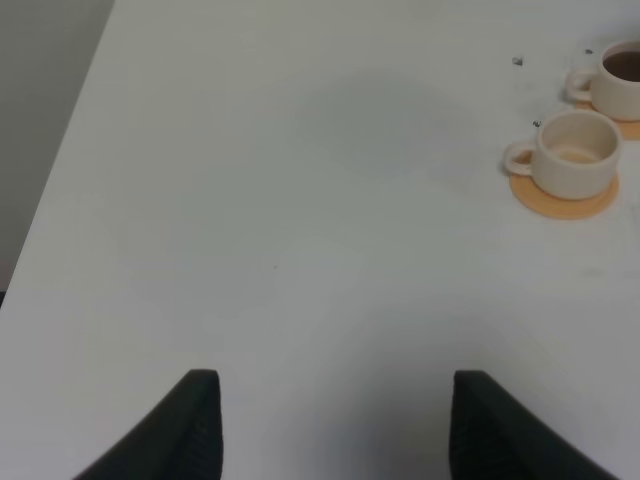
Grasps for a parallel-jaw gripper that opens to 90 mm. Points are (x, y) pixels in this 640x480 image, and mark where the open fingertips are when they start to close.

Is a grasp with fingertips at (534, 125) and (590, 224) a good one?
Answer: Yes

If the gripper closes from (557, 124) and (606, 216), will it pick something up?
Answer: Yes

